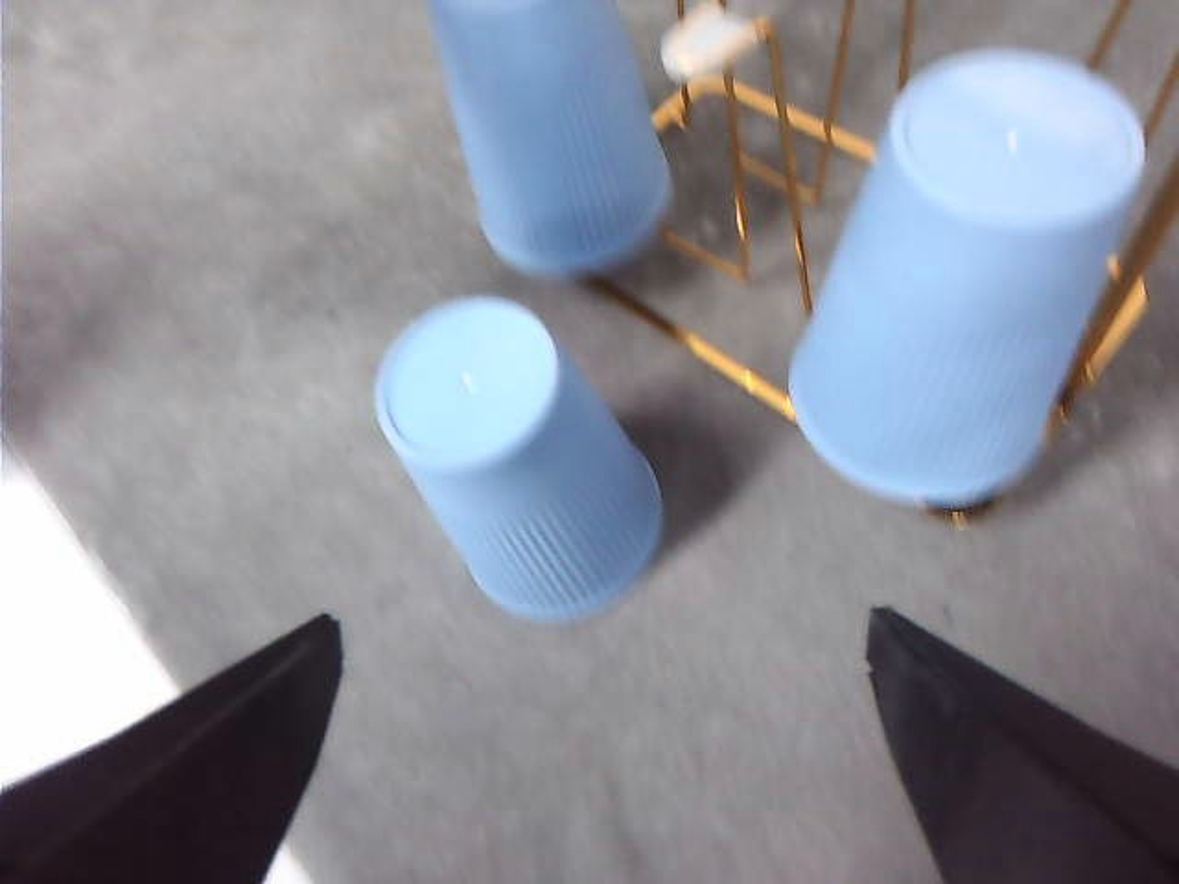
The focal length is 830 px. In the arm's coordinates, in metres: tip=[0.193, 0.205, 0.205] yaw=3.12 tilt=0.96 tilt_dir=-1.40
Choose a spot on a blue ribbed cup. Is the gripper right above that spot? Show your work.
Blue ribbed cup: pixel (518, 455)
Where the gripper would land: (744, 818)
Offset right in the picture ≈ -0.045 m
Offset up in the picture ≈ 0.079 m
Picture right, in the arm's axes = (cos(yaw), sin(yaw)) = (cos(3.12), sin(3.12)) = (-1.000, 0.022)
Picture up, in the arm's axes = (-sin(yaw), cos(yaw)) = (-0.022, -1.000)
Move = offset right × picture right + offset up × picture up = -0.045 × (-1.000, 0.022) + 0.079 × (-0.022, -1.000) = (0.043, -0.080) m
Target = tip + move = (0.193, 0.205) + (0.043, -0.080) = (0.236, 0.125) m
Length of the move = √(0.043² + (-0.080)²) = 0.091 m
Lined up (within 0.02 m)? 0.091 ≥ 0.02, so no
